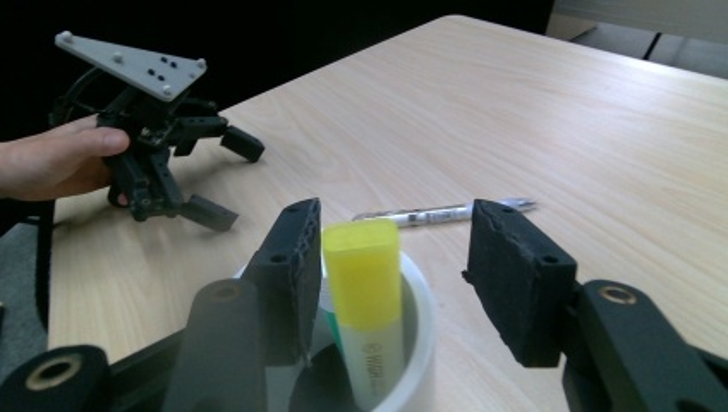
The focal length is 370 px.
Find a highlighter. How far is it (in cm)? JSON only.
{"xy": [359, 242], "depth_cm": 9.8}
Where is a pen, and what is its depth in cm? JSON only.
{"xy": [407, 218], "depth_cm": 28.2}
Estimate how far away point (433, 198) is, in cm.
30.5
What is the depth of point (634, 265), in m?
0.232
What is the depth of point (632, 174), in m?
0.288
